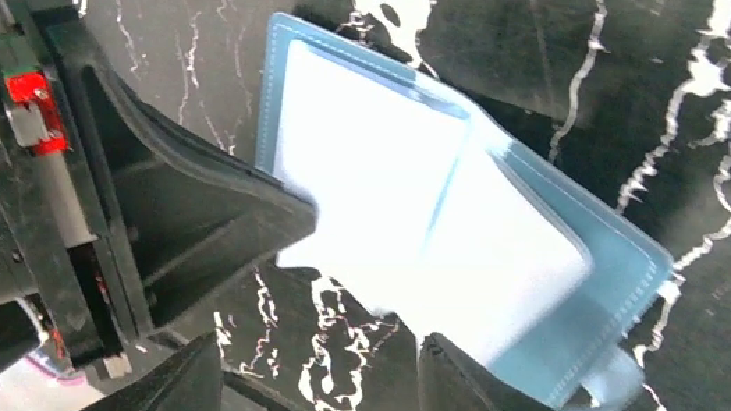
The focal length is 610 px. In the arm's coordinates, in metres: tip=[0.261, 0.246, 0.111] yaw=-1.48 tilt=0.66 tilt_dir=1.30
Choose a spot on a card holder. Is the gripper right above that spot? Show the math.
Card holder: pixel (465, 238)
Spot straight below the gripper: (459, 202)
Offset right in the picture ≈ 0.005 m
Offset up in the picture ≈ -0.011 m
Picture right, in the arm's axes = (cos(yaw), sin(yaw)) = (cos(-1.48), sin(-1.48)) = (0.091, -0.996)
Picture up, in the arm's axes = (-sin(yaw), cos(yaw)) = (0.996, 0.091)
Move = offset right · picture right + offset up · picture up = 0.005 · (0.091, -0.996) + (-0.011) · (0.996, 0.091) = (-0.011, -0.006) m
Target = tip + move = (0.261, 0.246) + (-0.011, -0.006) = (0.250, 0.240) m
Distance to move = √((-0.011)² + (-0.006)²) = 0.013 m
Lined up (within 0.02 m)? 0.013 < 0.02, so yes
